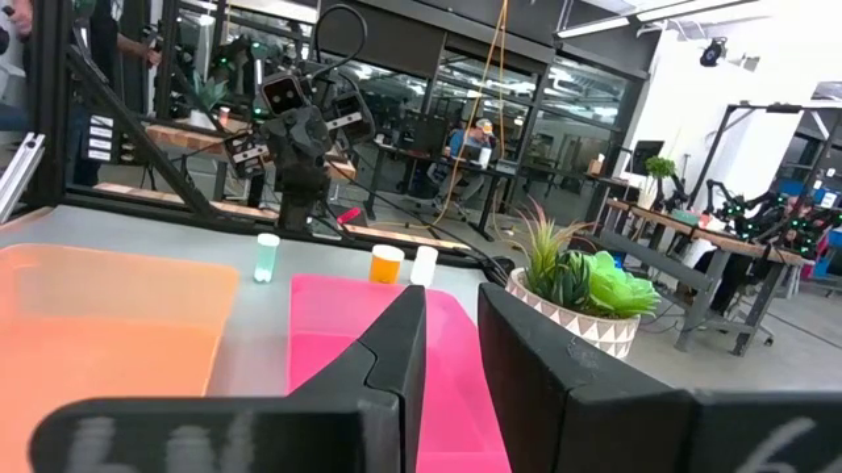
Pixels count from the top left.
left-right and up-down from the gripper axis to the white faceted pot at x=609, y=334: right: 15.6 cm / down: 15.9 cm
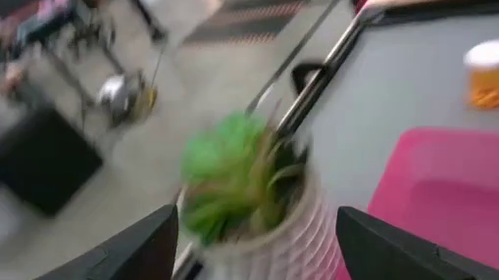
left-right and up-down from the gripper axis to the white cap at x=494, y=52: right: 27.6 cm / up: 5.3 cm
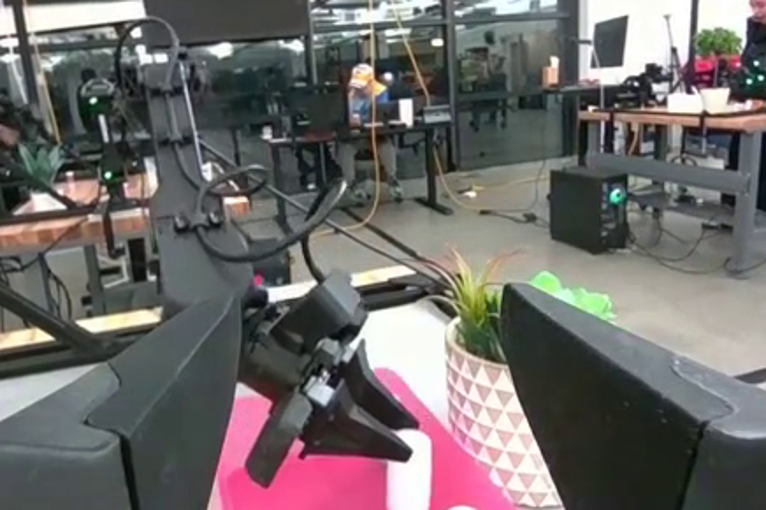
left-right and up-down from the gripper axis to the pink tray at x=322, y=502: left: 1.6 cm / down: 34.2 cm
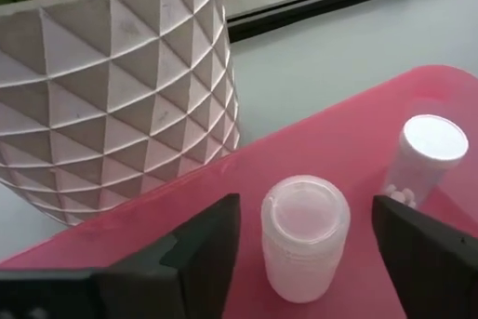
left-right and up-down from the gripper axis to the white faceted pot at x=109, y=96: left: 6.4 cm / up: 4.0 cm
